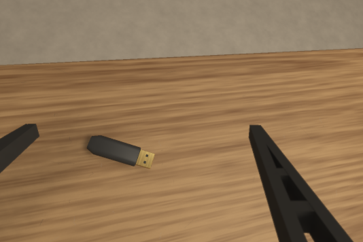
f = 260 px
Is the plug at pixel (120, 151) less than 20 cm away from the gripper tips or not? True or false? True
